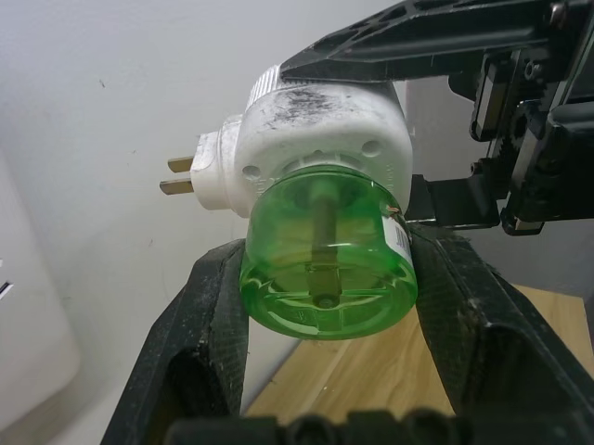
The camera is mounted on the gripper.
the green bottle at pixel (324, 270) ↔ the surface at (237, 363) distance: 3 cm
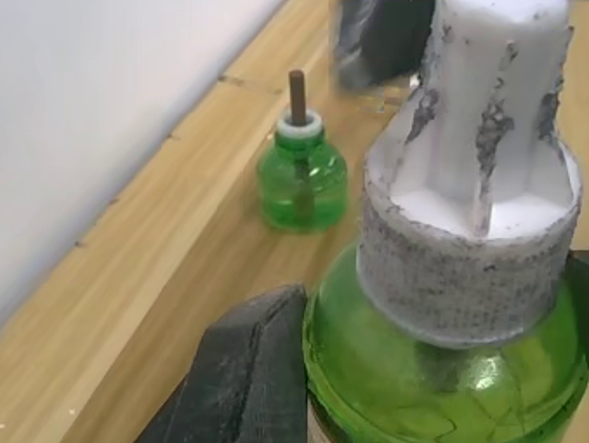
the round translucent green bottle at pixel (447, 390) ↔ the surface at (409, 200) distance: 3 cm
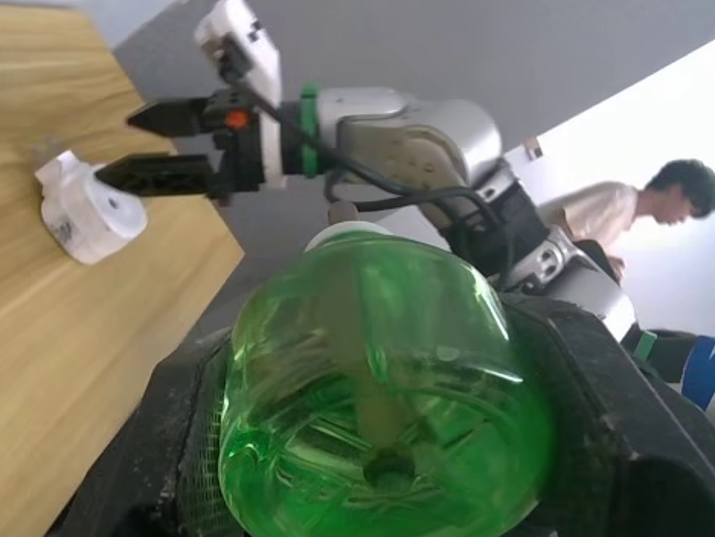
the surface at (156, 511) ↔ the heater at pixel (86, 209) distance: 34 cm
